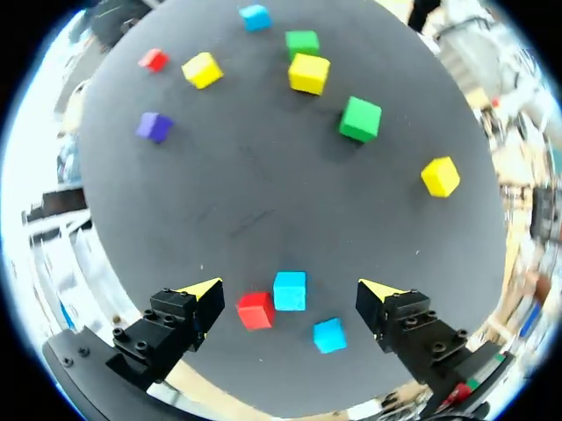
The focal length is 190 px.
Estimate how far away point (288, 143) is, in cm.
17.3
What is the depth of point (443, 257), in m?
0.175
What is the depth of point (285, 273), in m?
0.187
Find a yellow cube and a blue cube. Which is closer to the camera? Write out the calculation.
Yellow cube: pixel (309, 69), depth ≈ 13.1 cm
Blue cube: pixel (290, 284), depth ≈ 16.5 cm
Depths: 13.1 < 16.5
Closer to the camera: yellow cube
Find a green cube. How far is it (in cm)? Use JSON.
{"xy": [360, 123], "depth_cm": 13.8}
